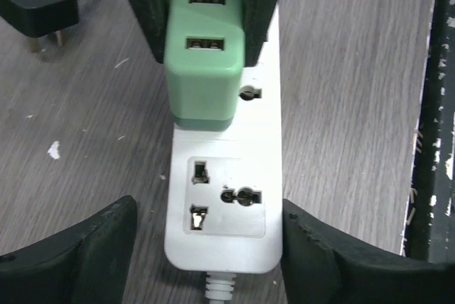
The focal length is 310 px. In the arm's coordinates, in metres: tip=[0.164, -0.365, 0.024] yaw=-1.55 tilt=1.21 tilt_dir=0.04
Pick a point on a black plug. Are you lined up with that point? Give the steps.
Black plug: pixel (40, 15)
Going straight down, the gripper lands at: (204, 205)
Error right in the picture ≈ -0.082 m
Error up in the picture ≈ 0.090 m
Picture right, in the arm's axes = (cos(yaw), sin(yaw)) = (cos(-1.55), sin(-1.55)) = (0.021, -1.000)
Picture up, in the arm's axes = (-sin(yaw), cos(yaw)) = (1.000, 0.021)
Move = error right × picture right + error up × picture up = -0.082 × (0.021, -1.000) + 0.090 × (1.000, 0.021) = (0.088, 0.084) m
New position = tip + move = (0.164, -0.365) + (0.088, 0.084) = (0.252, -0.281) m
Distance to move = √(0.088² + 0.084²) = 0.122 m
Lined up (within 0.02 m)? 0.122 ≥ 0.02, so no
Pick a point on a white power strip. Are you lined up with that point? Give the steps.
White power strip: pixel (223, 237)
Going straight down, the gripper lands at: (204, 205)
Error right in the picture ≈ 0.009 m
Error up in the picture ≈ -0.018 m
Picture right, in the arm's axes = (cos(yaw), sin(yaw)) = (cos(-1.55), sin(-1.55)) = (0.021, -1.000)
Picture up, in the arm's axes = (-sin(yaw), cos(yaw)) = (1.000, 0.021)
Move = error right × picture right + error up × picture up = 0.009 × (0.021, -1.000) + (-0.018) × (1.000, 0.021) = (-0.018, -0.009) m
New position = tip + move = (0.164, -0.365) + (-0.018, -0.009) = (0.146, -0.374) m
Distance to move = √((-0.018)² + (-0.009)²) = 0.02012 m
Lined up (within 0.02 m)? 0.02012 ≥ 0.02, so no
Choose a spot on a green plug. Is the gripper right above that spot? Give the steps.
Green plug: pixel (204, 49)
Going straight down, the gripper lands at: (204, 205)
Error right in the picture ≈ 0.003 m
Error up in the picture ≈ 0.034 m
Picture right, in the arm's axes = (cos(yaw), sin(yaw)) = (cos(-1.55), sin(-1.55)) = (0.021, -1.000)
Picture up, in the arm's axes = (-sin(yaw), cos(yaw)) = (1.000, 0.021)
Move = error right × picture right + error up × picture up = 0.003 × (0.021, -1.000) + 0.034 × (1.000, 0.021) = (0.034, -0.002) m
New position = tip + move = (0.164, -0.365) + (0.034, -0.002) = (0.198, -0.367) m
Distance to move = √(0.034² + (-0.002)²) = 0.034 m
Lined up (within 0.02 m)? 0.034 ≥ 0.02, so no
